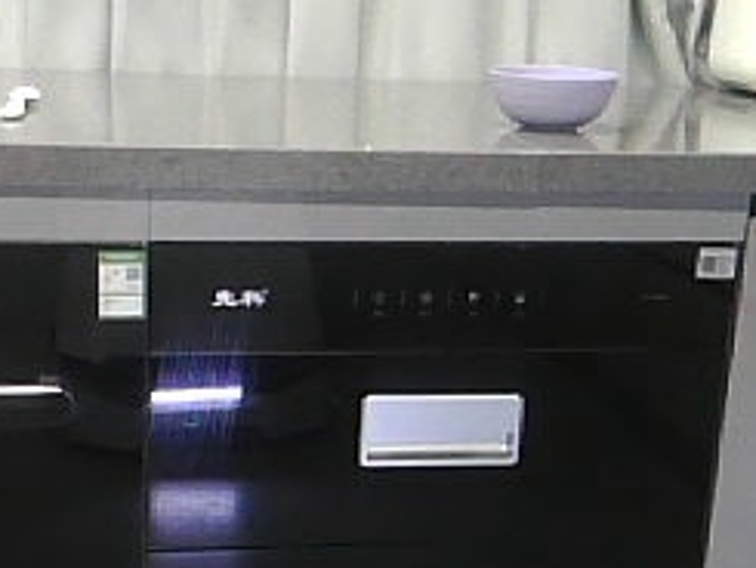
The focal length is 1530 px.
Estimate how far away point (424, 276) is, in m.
1.47
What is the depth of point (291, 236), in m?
1.43
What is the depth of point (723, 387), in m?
1.56
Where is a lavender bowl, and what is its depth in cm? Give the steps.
Pixel: (541, 94)
Edges: (498, 98), (609, 98)
Apparent span = 609 - 498 = 111 px
Actual span: about 11.1 cm
Distance from the camera = focal length * actual span / apparent span = 1530 * 11.1 / 111 = 153.0 cm
